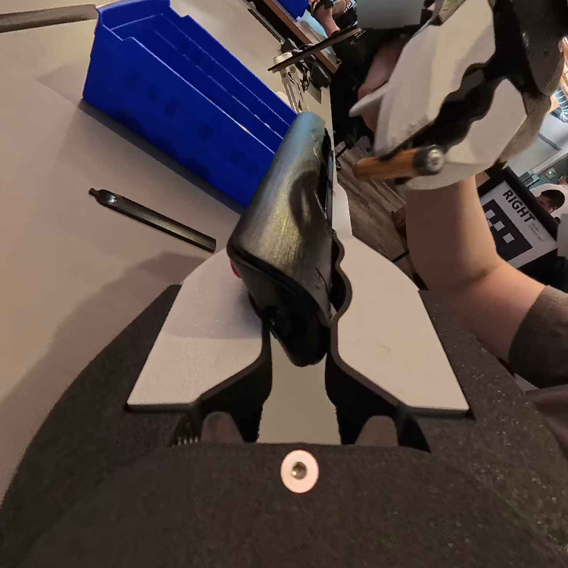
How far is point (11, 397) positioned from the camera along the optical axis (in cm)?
20.4

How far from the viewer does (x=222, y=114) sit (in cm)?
35.0

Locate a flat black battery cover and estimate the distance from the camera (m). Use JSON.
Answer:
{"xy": [152, 219], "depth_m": 0.333}

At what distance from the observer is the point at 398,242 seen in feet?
10.552

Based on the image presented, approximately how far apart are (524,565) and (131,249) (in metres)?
0.324

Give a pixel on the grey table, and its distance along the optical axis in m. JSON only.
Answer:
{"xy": [12, 163], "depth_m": 0.271}

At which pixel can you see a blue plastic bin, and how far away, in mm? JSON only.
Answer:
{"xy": [172, 90], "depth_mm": 336}

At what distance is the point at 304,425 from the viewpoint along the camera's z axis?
335 mm

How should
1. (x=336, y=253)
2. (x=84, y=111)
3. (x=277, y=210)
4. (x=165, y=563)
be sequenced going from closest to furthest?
(x=165, y=563) < (x=277, y=210) < (x=336, y=253) < (x=84, y=111)

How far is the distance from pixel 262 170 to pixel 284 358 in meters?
0.241

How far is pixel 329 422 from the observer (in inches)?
14.18

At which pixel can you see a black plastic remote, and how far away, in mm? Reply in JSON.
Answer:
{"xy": [289, 235], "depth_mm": 82}

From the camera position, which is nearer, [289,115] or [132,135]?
[132,135]

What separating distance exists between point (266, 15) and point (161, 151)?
1660 mm

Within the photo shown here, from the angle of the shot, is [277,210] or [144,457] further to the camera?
[277,210]

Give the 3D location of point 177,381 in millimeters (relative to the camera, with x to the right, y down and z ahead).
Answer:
(-23, 20, 71)

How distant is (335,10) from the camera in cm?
211.0

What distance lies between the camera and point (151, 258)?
31.4cm

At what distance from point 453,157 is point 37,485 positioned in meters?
0.150

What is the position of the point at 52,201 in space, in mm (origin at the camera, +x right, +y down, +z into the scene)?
(-200, -75, 277)

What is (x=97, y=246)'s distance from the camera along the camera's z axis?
284 mm
